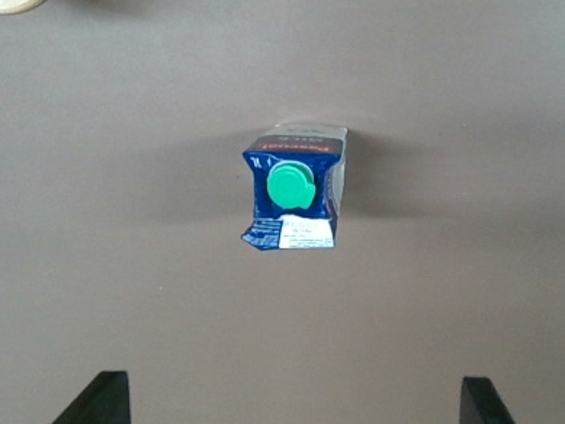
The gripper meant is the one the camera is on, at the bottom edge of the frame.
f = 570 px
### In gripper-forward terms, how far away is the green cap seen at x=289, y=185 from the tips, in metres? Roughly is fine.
0.24 metres.

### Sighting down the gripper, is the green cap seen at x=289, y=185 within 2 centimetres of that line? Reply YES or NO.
NO.

